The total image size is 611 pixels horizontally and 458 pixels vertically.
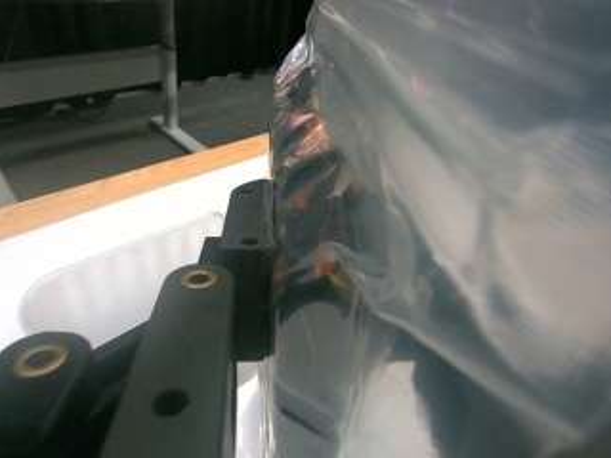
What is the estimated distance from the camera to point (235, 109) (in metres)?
2.157

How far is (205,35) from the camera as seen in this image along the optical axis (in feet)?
7.254

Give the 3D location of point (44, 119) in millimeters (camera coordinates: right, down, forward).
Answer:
(-1189, -501, 1810)

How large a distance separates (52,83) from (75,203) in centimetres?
134.7

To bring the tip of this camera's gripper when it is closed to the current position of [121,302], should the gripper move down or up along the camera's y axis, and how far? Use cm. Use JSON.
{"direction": "down", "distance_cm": 3.9}

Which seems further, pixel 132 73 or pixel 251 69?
pixel 251 69

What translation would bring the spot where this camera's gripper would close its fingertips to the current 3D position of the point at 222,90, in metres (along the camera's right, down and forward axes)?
(-0.478, -0.790, 2.223)

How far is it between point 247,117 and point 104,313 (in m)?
1.992

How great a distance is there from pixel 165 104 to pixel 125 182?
148.2 centimetres

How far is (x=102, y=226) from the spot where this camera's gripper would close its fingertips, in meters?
0.312

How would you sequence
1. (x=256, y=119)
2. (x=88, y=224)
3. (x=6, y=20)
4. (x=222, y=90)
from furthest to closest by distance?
1. (x=222, y=90)
2. (x=256, y=119)
3. (x=6, y=20)
4. (x=88, y=224)

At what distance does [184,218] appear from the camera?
15.35 inches

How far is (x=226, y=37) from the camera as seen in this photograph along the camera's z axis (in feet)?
7.582

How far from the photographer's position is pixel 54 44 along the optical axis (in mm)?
1622

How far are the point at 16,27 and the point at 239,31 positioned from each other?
117.4 centimetres

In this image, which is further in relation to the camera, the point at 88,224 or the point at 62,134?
the point at 62,134

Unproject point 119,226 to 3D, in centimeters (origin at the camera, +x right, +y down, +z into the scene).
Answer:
(-16.9, -0.3, 36.6)

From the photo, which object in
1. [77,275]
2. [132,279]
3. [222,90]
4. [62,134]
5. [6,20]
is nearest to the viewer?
[77,275]

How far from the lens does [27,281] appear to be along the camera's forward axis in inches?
11.70

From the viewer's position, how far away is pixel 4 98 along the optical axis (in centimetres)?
135.9

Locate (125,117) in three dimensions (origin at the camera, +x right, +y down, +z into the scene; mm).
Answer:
(-872, -539, 1947)

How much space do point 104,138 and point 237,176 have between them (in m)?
1.553

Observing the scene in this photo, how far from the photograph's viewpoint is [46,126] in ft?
5.783

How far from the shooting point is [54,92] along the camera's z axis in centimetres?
146.7

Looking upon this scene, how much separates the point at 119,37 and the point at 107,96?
310 millimetres

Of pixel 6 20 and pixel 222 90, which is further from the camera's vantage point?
pixel 222 90
